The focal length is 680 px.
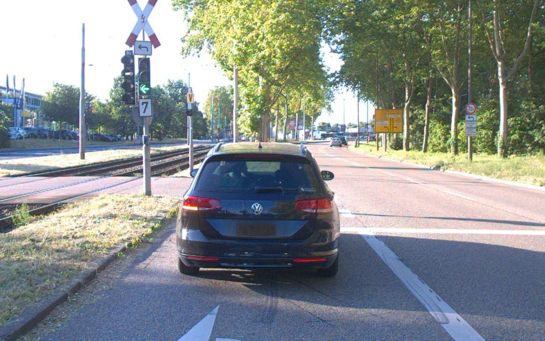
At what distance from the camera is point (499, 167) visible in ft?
95.4

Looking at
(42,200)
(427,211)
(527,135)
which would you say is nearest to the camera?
(427,211)

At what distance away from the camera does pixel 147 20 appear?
15334mm

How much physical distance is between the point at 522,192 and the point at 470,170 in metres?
11.3

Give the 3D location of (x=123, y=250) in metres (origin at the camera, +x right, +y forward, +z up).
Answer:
(-1.89, 8.72, -0.96)

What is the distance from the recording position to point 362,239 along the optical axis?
10456mm

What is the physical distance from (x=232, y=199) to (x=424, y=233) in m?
5.40

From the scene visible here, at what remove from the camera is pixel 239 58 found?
135 ft

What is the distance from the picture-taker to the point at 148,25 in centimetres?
1535

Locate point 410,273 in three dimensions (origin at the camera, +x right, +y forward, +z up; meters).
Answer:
(1.60, 7.93, -1.13)

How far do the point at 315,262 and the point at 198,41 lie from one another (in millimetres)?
57965

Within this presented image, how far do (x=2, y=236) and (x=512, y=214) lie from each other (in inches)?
396

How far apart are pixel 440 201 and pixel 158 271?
10.8m

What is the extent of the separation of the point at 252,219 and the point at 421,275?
90.7 inches

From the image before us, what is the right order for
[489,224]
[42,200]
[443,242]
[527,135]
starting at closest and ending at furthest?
[443,242]
[489,224]
[42,200]
[527,135]

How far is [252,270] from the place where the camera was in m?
6.72

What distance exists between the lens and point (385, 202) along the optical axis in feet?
54.2

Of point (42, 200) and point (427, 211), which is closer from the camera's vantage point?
point (427, 211)

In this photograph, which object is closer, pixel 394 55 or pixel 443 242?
pixel 443 242

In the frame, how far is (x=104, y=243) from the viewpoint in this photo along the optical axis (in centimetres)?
896

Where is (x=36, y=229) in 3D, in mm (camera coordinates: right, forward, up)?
(-3550, 10382, -841)

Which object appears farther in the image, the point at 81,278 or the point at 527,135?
the point at 527,135

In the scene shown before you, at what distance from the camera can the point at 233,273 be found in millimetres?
6919
